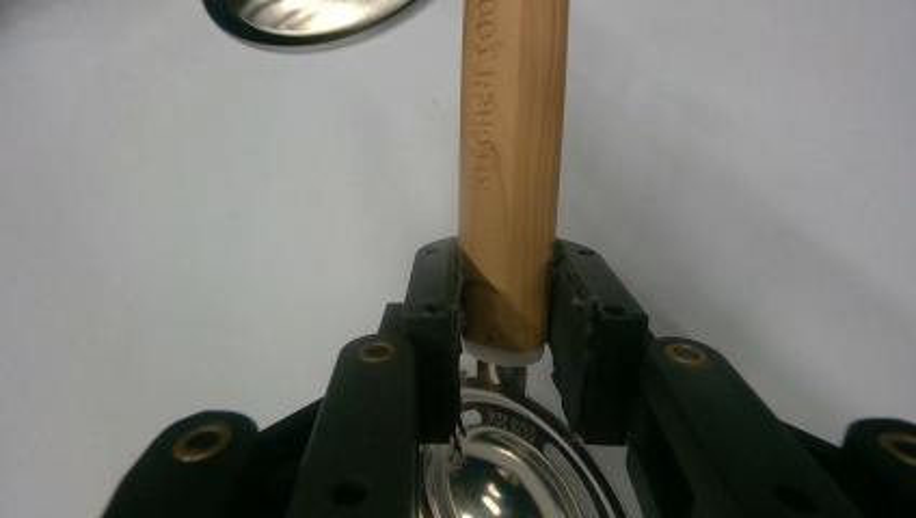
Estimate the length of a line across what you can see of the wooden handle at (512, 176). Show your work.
Actual size ≈ 1.9 cm
Endpoints: (462, 174), (559, 178)
Size in the image = √((559 − 462)² + (178 − 174)²) = 97 px
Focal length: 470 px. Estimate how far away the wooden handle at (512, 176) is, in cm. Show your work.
Depth = focal length × actual size / size in the image = 470 × 1.9 / 97 = 9.2 cm
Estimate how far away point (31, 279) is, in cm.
19.7
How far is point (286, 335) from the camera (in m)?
0.17
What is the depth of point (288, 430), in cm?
6.6
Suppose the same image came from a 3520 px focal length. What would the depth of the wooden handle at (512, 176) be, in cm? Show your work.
Depth = focal length × actual size / size in the image = 3520 × 1.9 / 97 = 68.9 cm
